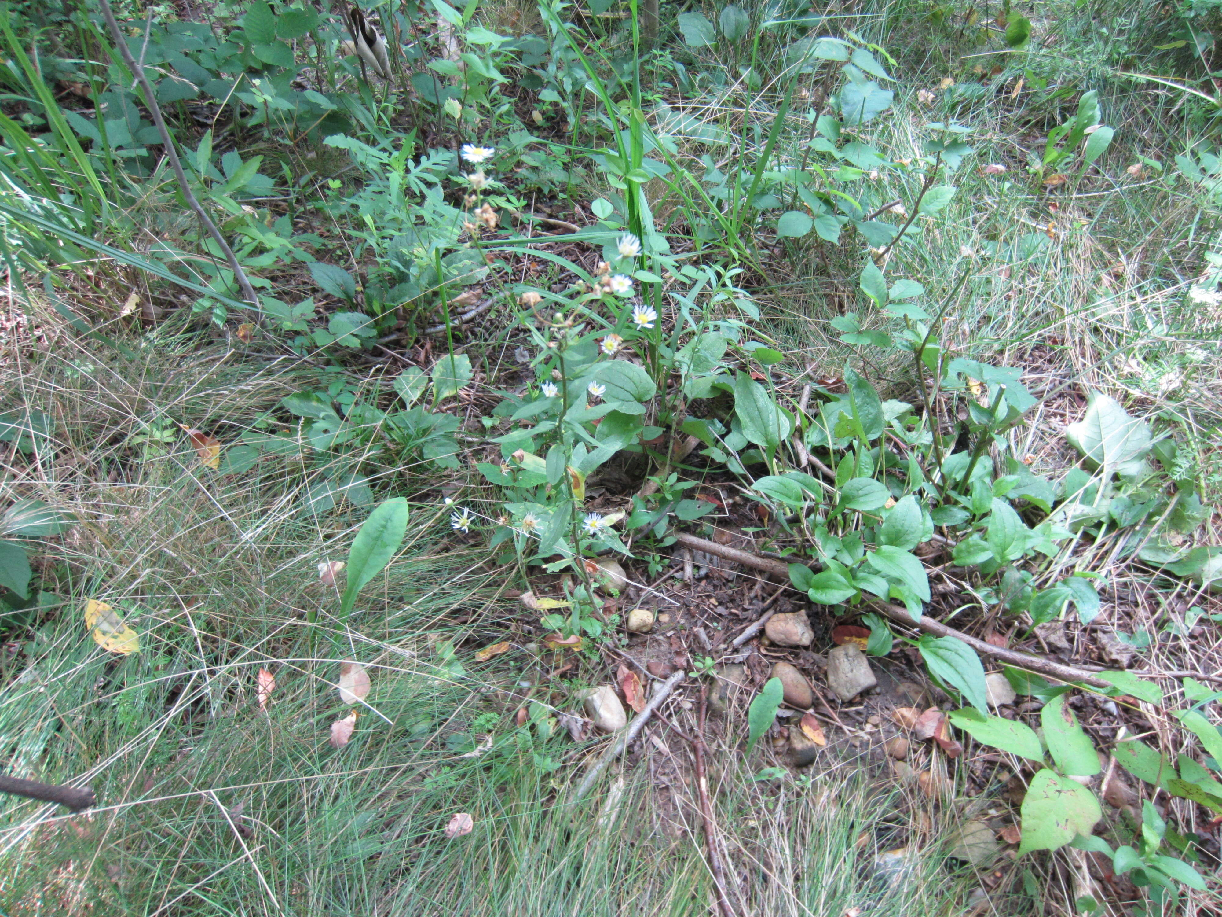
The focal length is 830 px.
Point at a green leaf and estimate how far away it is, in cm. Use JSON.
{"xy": [373, 548], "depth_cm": 61.5}
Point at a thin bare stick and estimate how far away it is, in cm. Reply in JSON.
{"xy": [909, 621], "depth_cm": 67.8}
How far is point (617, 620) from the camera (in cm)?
69.1
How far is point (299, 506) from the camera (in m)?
0.707
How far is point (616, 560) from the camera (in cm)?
73.2
